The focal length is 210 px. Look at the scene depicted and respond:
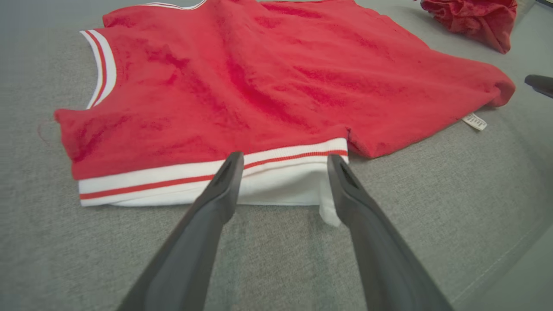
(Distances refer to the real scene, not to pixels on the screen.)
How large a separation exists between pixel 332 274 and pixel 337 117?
118mm

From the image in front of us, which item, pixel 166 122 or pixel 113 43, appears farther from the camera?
pixel 113 43

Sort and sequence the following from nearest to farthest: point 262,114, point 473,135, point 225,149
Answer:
point 225,149
point 262,114
point 473,135

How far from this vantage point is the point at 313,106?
182 mm

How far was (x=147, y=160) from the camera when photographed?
0.448 ft

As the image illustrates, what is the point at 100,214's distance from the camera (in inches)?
4.76

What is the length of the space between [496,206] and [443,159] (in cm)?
5.9

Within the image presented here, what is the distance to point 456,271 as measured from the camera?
14.5 cm

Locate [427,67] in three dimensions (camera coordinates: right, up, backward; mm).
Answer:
(172, 93, -234)

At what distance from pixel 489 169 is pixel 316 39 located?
0.727 ft

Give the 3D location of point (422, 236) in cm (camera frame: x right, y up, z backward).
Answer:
(10.5, -6.3, -14.7)

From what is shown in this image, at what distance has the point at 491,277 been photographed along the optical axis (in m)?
0.153

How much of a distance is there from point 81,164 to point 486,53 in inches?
20.79

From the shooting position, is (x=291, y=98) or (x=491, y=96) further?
(x=491, y=96)

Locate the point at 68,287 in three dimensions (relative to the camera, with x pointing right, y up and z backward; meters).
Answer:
(-0.108, -0.072, -0.101)

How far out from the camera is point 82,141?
0.134m

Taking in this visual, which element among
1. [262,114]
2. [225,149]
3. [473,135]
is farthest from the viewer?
[473,135]

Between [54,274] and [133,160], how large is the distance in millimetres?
72

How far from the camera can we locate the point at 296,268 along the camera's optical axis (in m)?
0.124

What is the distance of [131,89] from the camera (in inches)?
6.60

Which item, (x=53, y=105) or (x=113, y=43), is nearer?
(x=53, y=105)

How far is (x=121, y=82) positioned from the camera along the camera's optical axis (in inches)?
6.91

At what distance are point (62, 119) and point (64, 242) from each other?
0.267 feet
